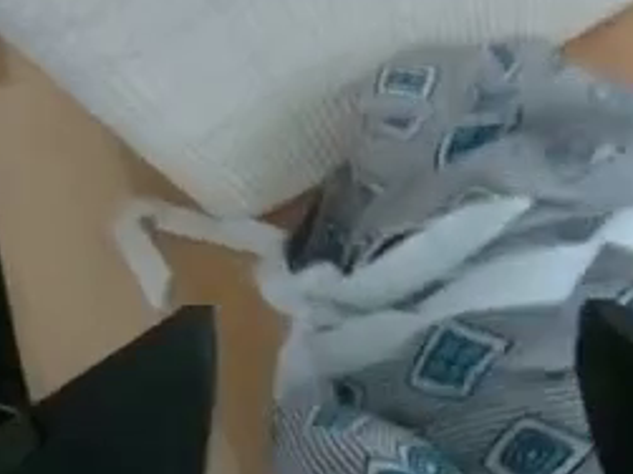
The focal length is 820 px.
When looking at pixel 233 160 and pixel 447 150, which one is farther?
pixel 233 160

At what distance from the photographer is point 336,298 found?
20.6 cm

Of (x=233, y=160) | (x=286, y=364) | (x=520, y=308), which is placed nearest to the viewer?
(x=520, y=308)

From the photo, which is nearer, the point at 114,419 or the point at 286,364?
the point at 114,419

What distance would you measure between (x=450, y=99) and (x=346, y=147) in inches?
2.86

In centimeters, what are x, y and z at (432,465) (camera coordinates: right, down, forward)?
(2.4, 4.7, 17.1)

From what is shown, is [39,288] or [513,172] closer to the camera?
[513,172]

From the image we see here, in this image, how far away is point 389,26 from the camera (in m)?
0.24

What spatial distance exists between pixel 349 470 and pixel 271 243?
14.6cm

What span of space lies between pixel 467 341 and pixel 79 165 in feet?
0.75

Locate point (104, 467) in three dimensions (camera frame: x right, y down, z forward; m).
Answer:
(-0.017, 0.019, 0.068)

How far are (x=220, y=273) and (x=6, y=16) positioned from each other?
162 millimetres

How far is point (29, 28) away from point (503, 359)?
0.12 meters

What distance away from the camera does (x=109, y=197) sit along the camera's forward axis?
34.5 centimetres

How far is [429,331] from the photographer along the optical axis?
18.5 centimetres

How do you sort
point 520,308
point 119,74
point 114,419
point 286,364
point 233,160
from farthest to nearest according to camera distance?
point 233,160, point 286,364, point 119,74, point 520,308, point 114,419

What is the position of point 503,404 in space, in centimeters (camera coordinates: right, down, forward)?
(4.0, 3.6, 17.5)

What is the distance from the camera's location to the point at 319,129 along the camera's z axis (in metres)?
0.27

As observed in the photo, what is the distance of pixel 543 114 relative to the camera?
0.651ft

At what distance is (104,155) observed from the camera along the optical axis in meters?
0.35

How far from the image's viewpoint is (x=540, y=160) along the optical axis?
0.620 feet

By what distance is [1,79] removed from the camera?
38.8cm

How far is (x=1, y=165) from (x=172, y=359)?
1.014ft
